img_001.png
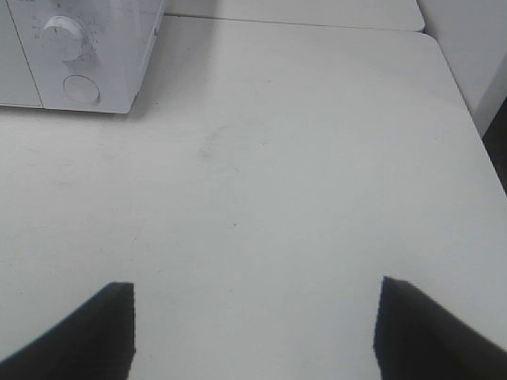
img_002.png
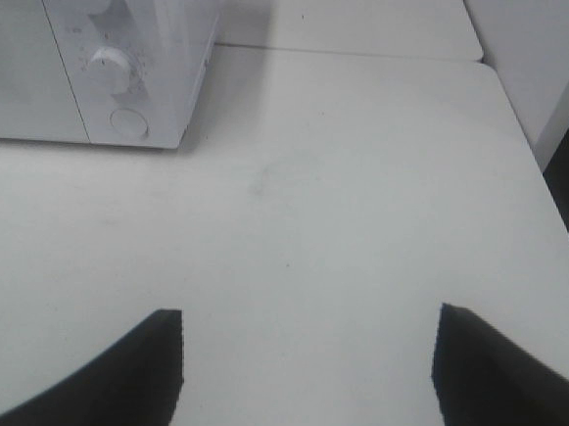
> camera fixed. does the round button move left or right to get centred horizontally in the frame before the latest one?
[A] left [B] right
B
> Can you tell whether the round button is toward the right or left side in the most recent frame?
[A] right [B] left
B
